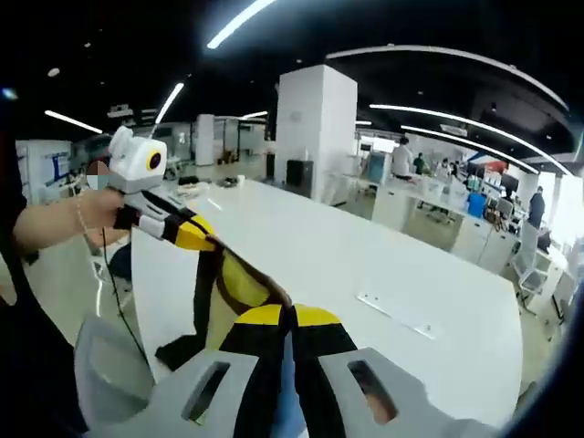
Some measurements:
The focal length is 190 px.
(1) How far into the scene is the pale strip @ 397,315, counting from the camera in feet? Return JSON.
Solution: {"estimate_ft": 1.4}
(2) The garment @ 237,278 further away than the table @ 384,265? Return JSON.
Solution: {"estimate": false}
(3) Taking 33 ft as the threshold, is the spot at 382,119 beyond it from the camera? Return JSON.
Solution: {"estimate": false}
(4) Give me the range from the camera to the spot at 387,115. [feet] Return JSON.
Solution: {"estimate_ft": 15.9}
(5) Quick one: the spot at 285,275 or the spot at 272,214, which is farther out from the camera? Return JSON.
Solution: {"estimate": "spot at 272,214"}
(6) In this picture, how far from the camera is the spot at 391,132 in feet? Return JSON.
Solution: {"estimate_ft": 17.4}
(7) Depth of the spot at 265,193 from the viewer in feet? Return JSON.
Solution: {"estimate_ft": 4.9}
